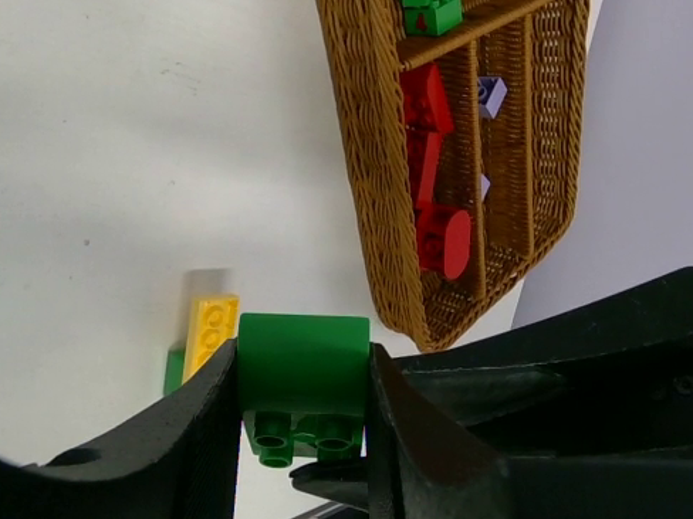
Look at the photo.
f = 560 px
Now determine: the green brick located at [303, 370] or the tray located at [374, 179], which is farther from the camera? The tray is the farther one.
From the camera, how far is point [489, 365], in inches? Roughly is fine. Roughly 6 in.
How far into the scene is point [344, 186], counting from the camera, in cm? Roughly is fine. Roughly 46 cm from the viewpoint.
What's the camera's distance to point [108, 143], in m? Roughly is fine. I'd say 0.31 m.
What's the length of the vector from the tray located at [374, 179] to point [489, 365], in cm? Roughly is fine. It comes to 30 cm.
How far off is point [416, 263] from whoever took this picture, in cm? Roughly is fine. It's roughly 46 cm from the lens.
